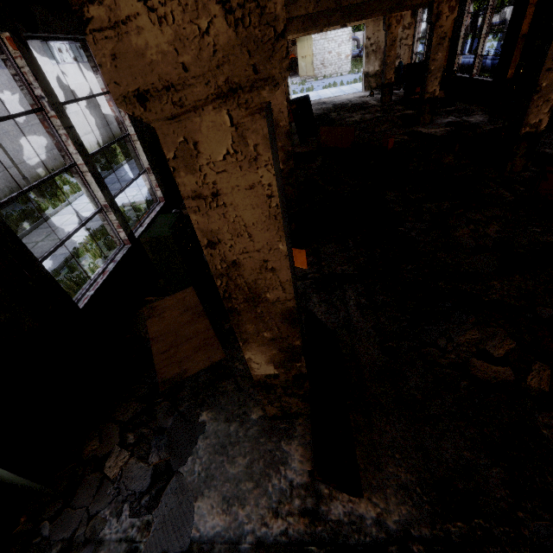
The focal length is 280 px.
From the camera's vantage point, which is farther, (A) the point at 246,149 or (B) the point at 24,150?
(B) the point at 24,150

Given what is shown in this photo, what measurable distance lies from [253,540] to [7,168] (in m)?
17.7

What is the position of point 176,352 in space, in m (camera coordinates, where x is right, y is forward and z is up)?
(-1.24, 3.45, -0.94)

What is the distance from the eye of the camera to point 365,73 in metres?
20.2

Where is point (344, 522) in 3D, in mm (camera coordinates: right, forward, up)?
(638, 2600, -2311)

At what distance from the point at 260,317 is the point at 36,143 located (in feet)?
62.1

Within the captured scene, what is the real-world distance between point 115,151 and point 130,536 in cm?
2032

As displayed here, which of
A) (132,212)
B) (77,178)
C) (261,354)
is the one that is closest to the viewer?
(261,354)

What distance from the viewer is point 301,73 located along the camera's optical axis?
35.2 m

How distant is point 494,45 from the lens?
31.8 meters

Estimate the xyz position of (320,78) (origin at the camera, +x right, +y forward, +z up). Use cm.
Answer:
(542, 3434, 2463)

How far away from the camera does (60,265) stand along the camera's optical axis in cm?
738

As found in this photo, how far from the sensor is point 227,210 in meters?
1.63

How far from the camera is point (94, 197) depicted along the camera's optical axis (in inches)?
188

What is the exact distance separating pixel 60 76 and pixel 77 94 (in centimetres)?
123

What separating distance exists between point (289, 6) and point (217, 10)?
6.11 metres

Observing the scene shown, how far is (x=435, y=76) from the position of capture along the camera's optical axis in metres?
10.8

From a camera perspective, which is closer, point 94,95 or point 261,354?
point 261,354

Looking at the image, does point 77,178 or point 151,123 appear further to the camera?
point 77,178

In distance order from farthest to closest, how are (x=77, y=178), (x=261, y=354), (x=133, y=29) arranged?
(x=77, y=178) > (x=261, y=354) > (x=133, y=29)

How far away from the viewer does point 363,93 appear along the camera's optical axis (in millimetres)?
20312

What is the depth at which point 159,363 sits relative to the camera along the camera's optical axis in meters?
3.36

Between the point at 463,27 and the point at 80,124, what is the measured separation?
22135 mm
